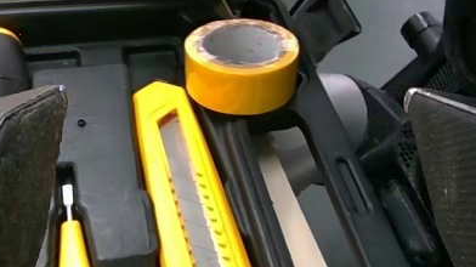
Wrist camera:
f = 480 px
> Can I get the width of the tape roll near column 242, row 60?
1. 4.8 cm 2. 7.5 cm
1
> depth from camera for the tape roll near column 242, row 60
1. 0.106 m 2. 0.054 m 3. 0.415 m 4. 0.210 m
4
